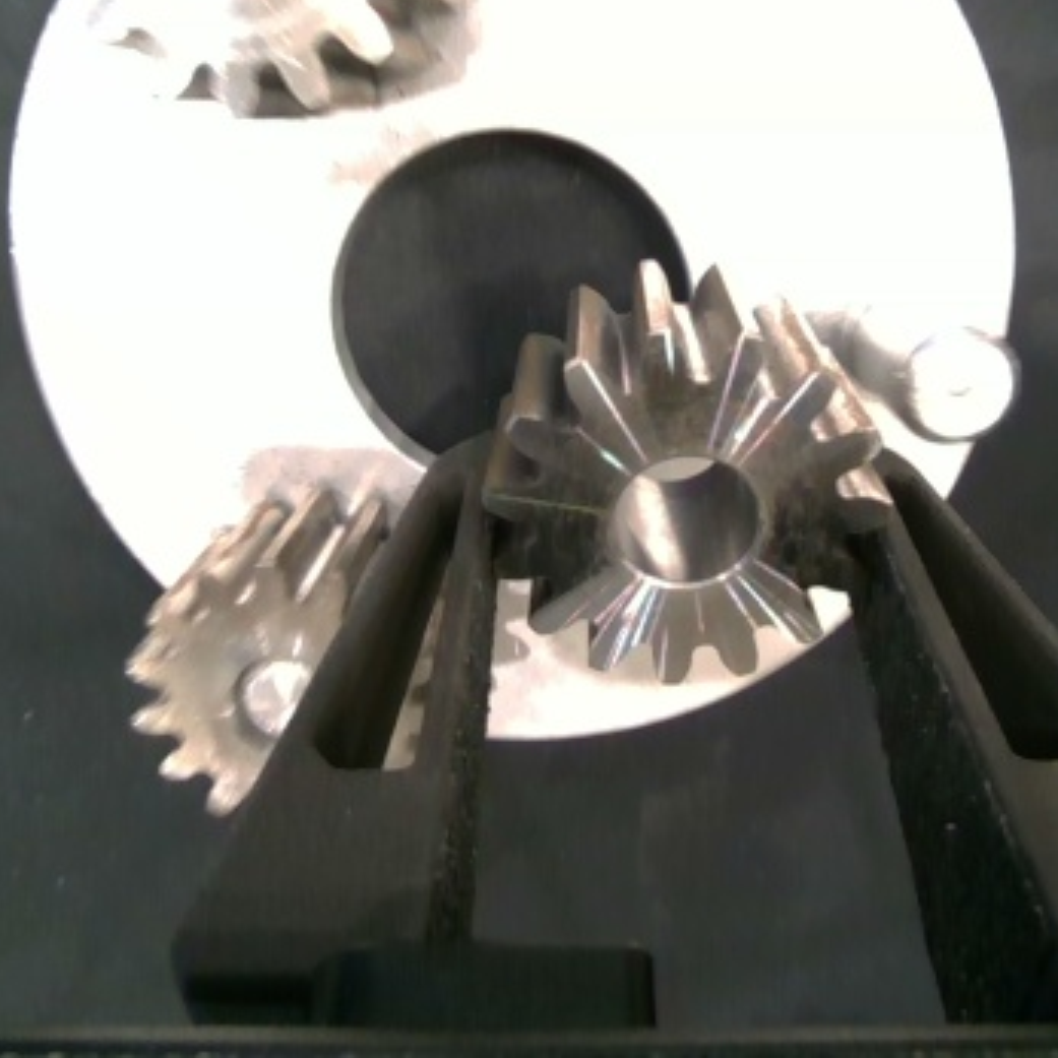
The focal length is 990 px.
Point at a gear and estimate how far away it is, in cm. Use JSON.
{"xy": [687, 443], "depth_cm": 10.3}
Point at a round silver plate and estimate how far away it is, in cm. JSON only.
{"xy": [782, 96], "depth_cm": 12.1}
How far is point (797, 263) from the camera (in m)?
0.130
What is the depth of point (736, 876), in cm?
18.5
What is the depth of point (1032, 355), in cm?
14.5
